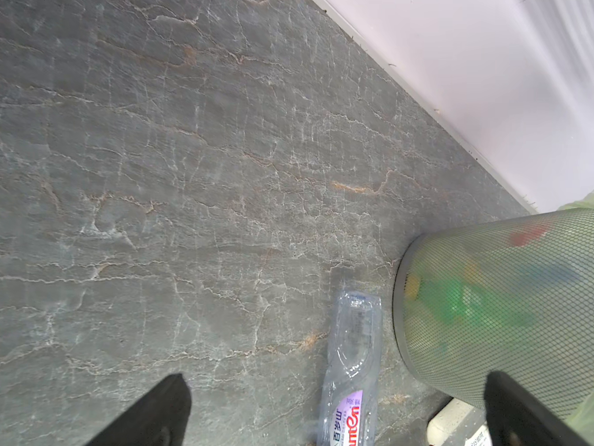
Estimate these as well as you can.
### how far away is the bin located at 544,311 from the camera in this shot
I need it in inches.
9.5 inches.

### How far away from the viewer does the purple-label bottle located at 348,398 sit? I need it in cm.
28.0 centimetres.

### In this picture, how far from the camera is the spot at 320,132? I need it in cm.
35.1 centimetres.

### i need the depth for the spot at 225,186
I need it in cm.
28.8 centimetres.

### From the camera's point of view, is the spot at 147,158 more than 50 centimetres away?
No.

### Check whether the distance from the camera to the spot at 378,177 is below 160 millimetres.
No.

